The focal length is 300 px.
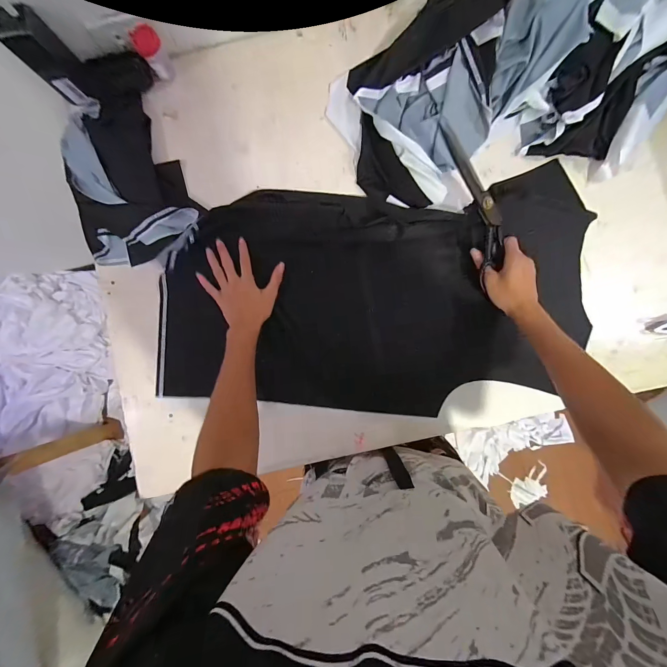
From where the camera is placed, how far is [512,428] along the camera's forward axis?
1.302 metres

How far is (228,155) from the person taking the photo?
580 millimetres

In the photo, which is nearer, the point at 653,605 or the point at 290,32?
the point at 653,605

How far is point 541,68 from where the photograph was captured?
1.626 feet

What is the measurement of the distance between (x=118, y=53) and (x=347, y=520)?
2.879 ft

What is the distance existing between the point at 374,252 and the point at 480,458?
1.163 metres

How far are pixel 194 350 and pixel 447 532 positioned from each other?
0.522 metres

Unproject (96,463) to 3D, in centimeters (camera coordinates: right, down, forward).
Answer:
(-106.5, 58.3, 134.2)

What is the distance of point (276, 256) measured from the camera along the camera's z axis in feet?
1.779

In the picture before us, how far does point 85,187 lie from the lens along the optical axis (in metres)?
0.569

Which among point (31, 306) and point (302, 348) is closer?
point (302, 348)

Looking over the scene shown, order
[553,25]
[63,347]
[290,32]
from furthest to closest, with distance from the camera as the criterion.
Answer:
[63,347], [290,32], [553,25]

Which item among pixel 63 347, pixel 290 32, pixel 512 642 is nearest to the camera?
pixel 512 642

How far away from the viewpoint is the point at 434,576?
0.791 ft

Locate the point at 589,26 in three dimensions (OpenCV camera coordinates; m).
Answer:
(0.404, -0.483, 0.471)

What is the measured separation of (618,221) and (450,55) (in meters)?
0.446

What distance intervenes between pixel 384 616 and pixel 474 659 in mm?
55

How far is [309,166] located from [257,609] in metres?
0.626

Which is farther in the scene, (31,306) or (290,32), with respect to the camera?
(31,306)

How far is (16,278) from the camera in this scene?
4.583 ft

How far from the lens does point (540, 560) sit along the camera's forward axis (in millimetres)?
273

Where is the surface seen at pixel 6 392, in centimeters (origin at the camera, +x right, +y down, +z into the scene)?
(-153.2, 27.9, 140.2)

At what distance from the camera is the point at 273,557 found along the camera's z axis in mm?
239
